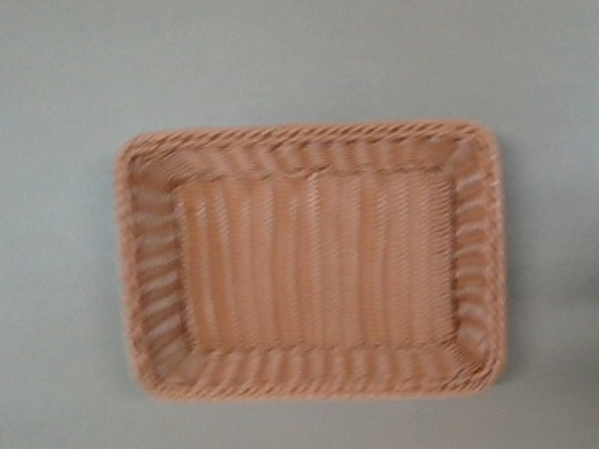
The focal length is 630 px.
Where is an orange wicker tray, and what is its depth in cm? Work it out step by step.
Location: (305, 261)
Opposite edges: (123, 267), (503, 256)
Size in pixels = √((503 − 123)² + (267 − 256)²) = 380 px
Actual size ≈ 34.2 cm
Distance = focal length × actual size ÷ size in pixels = 630 × 34.2 ÷ 380 = 56.7 cm
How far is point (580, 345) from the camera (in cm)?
62.4
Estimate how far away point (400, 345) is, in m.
0.624
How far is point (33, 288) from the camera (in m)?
0.631
